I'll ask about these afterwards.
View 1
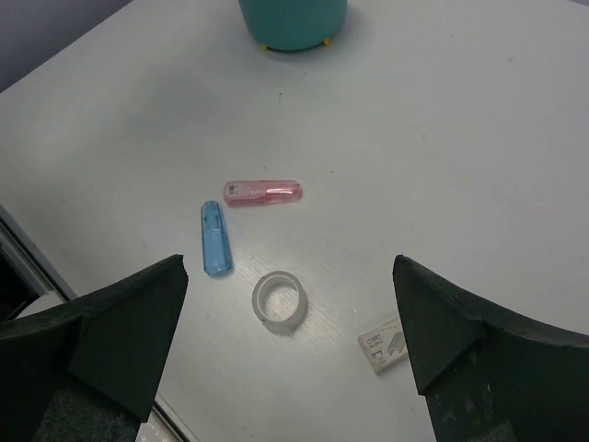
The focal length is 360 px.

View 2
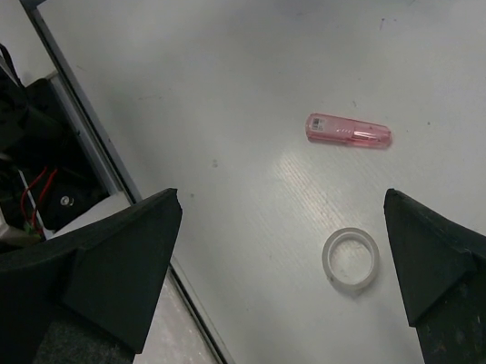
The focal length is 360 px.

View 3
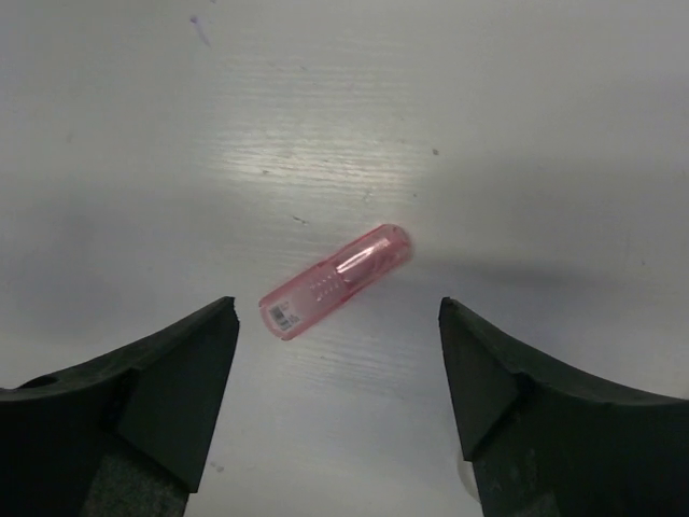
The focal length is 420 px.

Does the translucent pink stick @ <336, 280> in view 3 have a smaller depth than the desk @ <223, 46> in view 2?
yes
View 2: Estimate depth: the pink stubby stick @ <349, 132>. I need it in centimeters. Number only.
35.4
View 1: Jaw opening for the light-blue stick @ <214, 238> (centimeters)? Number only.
2.7
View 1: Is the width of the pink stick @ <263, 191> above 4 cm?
no
